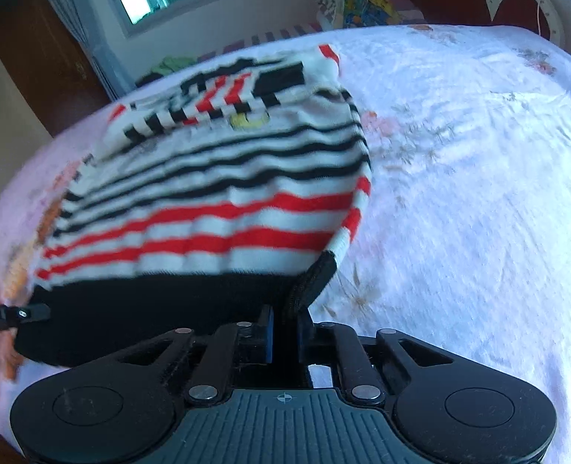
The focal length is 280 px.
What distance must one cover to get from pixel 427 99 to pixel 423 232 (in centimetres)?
21.9

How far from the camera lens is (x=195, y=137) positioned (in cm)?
34.2

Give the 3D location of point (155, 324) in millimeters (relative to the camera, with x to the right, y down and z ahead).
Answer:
(-102, 72, 192)

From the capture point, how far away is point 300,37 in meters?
0.55

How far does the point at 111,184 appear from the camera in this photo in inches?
13.26

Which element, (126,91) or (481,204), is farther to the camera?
(126,91)

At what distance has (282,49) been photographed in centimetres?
51.3

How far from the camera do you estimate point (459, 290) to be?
156 mm

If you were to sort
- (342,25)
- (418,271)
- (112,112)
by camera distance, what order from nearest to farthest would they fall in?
(418,271) < (112,112) < (342,25)

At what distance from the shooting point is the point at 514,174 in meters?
0.19

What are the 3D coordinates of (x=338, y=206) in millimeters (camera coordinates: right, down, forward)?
(42, -20, 215)

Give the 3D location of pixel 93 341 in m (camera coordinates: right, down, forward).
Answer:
(-0.176, 0.097, 0.194)

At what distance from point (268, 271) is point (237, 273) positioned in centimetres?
2.4

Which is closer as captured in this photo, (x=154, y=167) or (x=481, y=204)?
(x=481, y=204)

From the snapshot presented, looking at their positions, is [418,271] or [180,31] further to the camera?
[180,31]

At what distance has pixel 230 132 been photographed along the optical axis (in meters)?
0.33

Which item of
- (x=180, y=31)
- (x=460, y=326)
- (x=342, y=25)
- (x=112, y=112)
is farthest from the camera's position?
(x=180, y=31)

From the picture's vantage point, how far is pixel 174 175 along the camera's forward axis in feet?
0.98

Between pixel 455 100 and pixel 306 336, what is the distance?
351 mm

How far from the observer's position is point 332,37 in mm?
509

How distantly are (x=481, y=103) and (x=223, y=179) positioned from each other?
340 millimetres

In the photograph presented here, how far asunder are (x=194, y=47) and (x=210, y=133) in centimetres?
185.3

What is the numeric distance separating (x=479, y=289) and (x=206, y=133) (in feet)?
1.13
